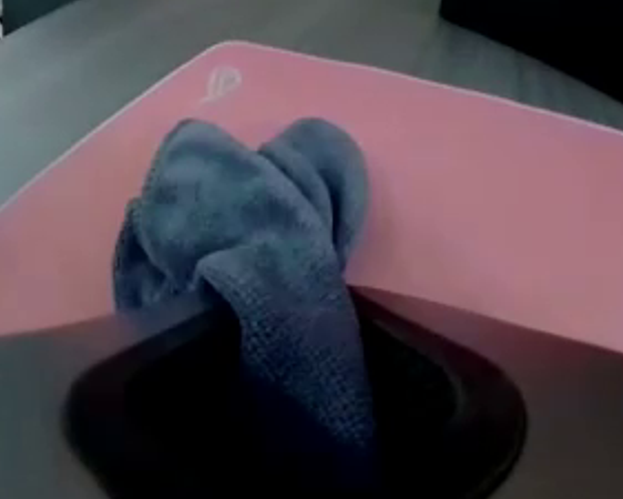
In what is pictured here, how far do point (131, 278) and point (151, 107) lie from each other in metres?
0.140

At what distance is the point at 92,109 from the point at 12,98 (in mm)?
118

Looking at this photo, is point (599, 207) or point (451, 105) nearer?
point (599, 207)

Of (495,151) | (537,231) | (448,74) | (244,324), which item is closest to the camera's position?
(244,324)

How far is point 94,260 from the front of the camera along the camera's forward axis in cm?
15.1

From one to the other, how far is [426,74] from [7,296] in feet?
0.971

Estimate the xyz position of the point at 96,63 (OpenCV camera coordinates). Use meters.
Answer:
(-0.213, -0.164, 0.254)

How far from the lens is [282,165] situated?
120mm

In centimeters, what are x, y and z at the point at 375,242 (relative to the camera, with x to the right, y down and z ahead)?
(2.8, -0.2, 15.3)

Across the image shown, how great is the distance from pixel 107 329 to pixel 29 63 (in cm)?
39.1

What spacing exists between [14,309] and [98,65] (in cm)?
24.0

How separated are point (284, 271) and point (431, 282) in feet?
0.236

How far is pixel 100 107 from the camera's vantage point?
21.4 centimetres

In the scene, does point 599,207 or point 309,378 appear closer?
point 309,378

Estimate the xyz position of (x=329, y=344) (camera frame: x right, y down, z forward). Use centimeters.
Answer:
(0.5, 2.6, 9.6)

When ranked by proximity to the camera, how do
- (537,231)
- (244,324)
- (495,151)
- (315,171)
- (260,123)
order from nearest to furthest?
(244,324) < (315,171) < (537,231) < (495,151) < (260,123)

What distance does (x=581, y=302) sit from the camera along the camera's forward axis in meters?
0.131

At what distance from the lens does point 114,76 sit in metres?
0.238

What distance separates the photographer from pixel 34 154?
0.189 metres

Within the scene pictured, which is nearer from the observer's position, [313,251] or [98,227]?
[313,251]

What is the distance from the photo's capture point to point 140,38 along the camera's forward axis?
0.276m

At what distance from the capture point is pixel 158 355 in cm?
7.1

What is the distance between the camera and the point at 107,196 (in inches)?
6.68
